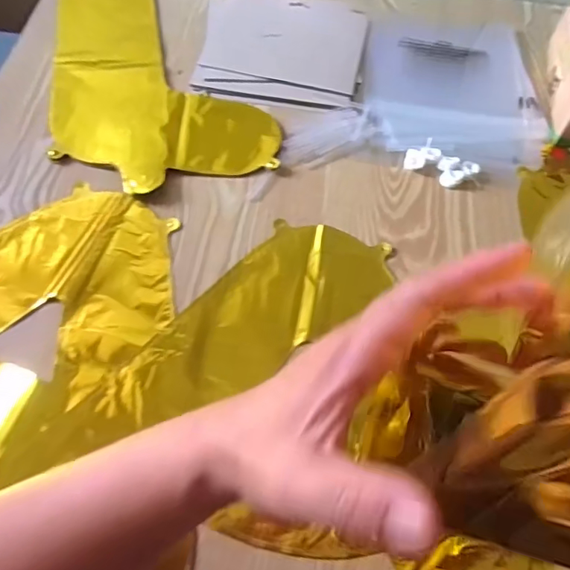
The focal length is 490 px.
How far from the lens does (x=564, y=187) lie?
52.8cm

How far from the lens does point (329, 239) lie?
49.5 cm

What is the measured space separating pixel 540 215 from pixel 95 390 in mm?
469

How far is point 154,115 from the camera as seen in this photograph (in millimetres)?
562

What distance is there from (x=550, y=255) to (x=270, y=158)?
316 mm

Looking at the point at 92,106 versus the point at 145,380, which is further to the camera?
the point at 92,106

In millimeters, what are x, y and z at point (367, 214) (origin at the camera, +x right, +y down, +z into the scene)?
(88, -76, 513)

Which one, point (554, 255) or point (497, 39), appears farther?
point (497, 39)

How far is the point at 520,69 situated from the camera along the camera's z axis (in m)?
0.628

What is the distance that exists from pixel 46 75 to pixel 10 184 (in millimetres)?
166

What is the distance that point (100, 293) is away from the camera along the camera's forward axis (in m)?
0.465

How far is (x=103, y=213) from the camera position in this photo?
50.4 cm

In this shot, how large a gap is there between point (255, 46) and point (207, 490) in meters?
0.574

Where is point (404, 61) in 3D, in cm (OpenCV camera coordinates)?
(15.9, -29.7, 63.0)

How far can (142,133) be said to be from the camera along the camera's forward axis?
1.788ft

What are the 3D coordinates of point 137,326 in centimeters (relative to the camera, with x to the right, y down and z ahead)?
(-13.1, 3.6, 44.9)

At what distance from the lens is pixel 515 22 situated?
2.278ft

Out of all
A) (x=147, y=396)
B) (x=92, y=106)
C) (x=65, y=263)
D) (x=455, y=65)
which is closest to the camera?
(x=147, y=396)

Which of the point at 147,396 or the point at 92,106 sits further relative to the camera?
the point at 92,106

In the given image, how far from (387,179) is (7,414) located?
0.422m

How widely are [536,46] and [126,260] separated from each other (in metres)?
0.632

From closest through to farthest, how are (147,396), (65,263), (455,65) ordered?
(147,396) → (65,263) → (455,65)

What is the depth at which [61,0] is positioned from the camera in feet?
2.150
